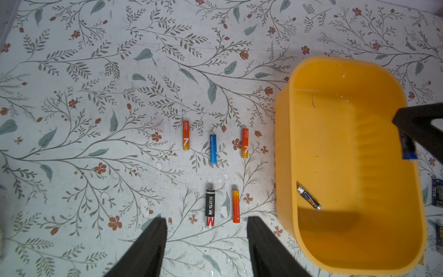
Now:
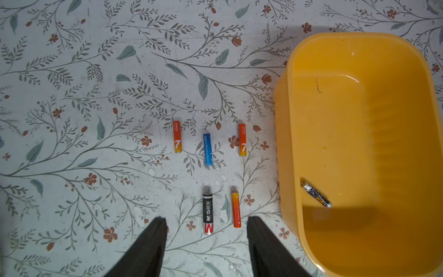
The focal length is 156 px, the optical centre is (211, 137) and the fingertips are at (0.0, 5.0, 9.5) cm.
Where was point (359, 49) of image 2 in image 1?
[349, 72]
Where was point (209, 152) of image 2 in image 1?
[214, 151]
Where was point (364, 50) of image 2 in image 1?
[353, 74]
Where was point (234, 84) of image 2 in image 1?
[240, 93]
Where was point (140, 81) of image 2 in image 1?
[155, 81]
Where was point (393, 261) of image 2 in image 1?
[373, 259]
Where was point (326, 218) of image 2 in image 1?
[316, 220]
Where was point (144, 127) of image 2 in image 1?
[155, 123]
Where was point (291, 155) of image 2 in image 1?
[290, 157]
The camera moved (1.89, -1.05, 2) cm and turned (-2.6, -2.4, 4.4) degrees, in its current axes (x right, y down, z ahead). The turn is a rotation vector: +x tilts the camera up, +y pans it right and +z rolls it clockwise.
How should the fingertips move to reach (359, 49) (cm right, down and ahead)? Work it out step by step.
Same point in image 1: (349, 72)
Lens distortion: small
With the camera's turn undone = (349, 72) rotated by (2.6, 2.4, -4.4) degrees = (358, 49)
Shift in x = 358 - 359 = -1 px, too small to triangulate
Depth ~ 19.1 cm
Right of the camera ~ 18.3 cm
Down from the camera ~ -10.2 cm
From the fingertips = (right, down, depth) - fingertips = (18.3, -10.2, 19.1) - (0.0, 5.0, 9.5) = (18.3, -15.2, 9.6) cm
Would the fingertips close on that exact spot? no
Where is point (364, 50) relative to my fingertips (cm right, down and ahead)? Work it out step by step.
Same point in image 1: (353, 74)
Lens distortion: small
With the camera's turn undone = (353, 74) rotated by (2.6, 2.4, -4.4) degrees = (363, 51)
Shift in x = 363 - 364 = -1 px, too small to triangulate
Depth ~ 19.1 cm
Right of the camera ~ 18.9 cm
Down from the camera ~ -10.0 cm
From the fingertips = (right, down, depth) - fingertips = (18.9, -10.0, 19.1) - (0.0, 5.0, 9.5) = (18.9, -15.0, 9.6) cm
Would the fingertips close on that exact spot? no
